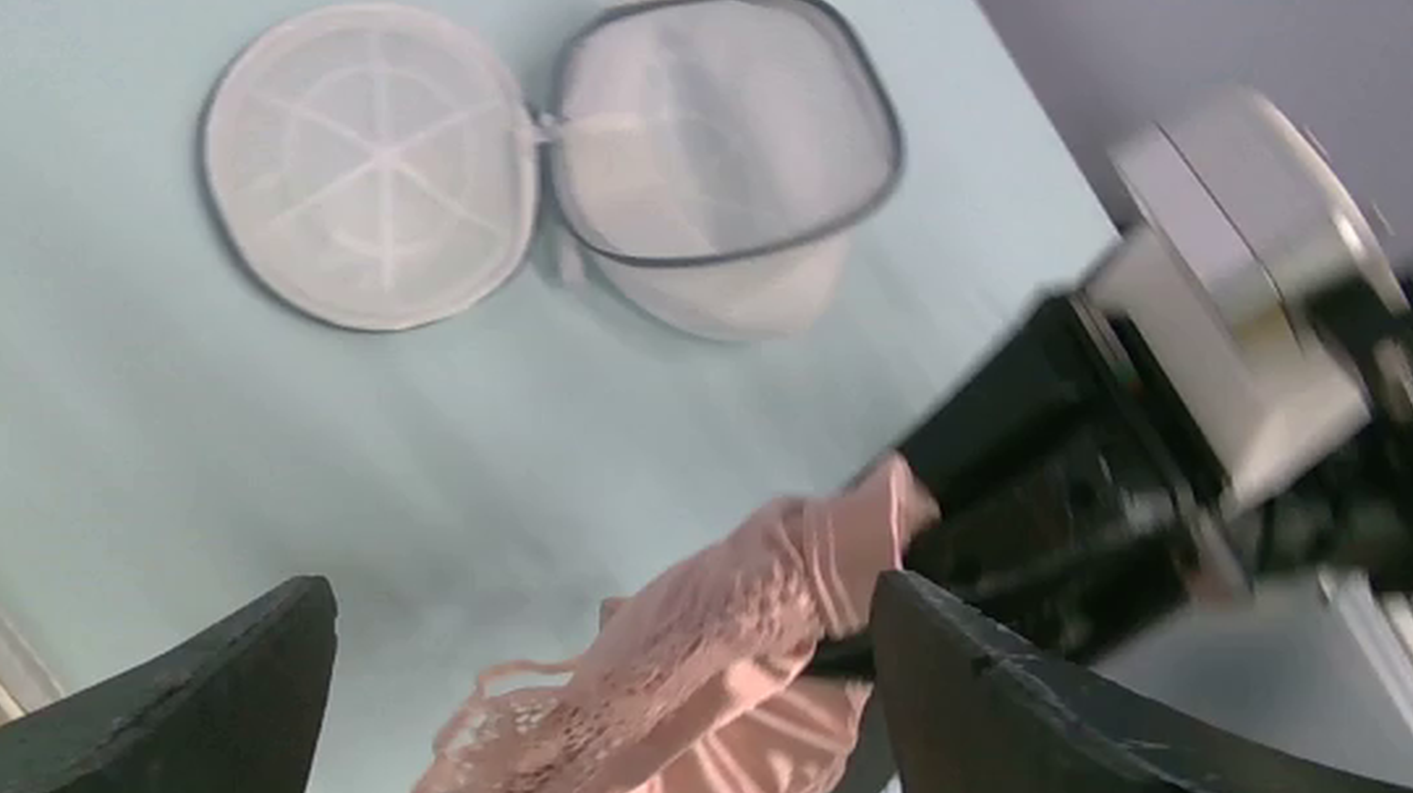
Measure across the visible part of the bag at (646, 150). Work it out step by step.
True size ≈ 32.1 cm
Edges: (204, 138), (898, 158)
Size in pixels = √((898 - 204)² + (158 - 138)²) = 694 px
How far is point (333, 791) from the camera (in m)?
0.446
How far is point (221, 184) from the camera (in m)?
0.455
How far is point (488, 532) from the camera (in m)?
0.492
